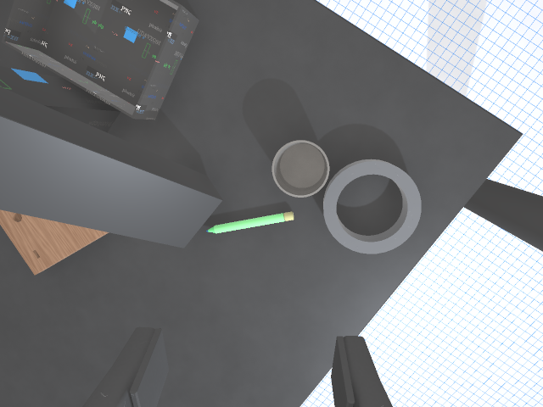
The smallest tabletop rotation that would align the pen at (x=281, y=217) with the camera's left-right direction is 12 degrees.
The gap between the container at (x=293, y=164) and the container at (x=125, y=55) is 15 cm.
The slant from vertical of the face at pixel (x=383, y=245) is 89 degrees.
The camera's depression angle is 75 degrees.
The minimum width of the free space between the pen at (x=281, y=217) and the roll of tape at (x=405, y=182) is 4 cm.
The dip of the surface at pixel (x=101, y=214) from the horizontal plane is 49 degrees.
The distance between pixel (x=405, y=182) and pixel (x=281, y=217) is 14 cm.
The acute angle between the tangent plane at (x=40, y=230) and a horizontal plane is 0 degrees.
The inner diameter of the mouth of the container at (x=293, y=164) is 6 cm.
